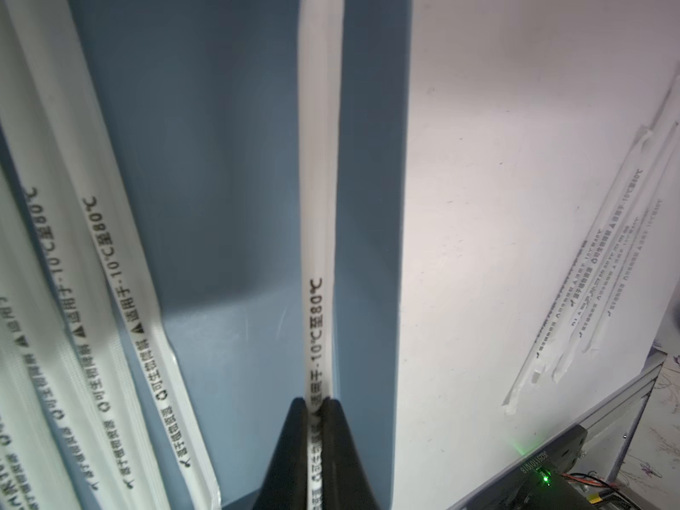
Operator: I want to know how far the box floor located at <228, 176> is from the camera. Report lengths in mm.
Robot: It's 100 millimeters away.
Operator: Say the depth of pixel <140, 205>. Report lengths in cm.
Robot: Approximately 8.9 centimeters.
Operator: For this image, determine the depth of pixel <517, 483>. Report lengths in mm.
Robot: 338 millimeters from the camera.
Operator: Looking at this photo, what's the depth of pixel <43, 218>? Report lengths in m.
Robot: I'd say 0.077 meters.
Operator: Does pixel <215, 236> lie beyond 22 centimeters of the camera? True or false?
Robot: False.
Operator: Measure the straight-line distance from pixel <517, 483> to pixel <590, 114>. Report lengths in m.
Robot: Somewhere around 0.359 meters.
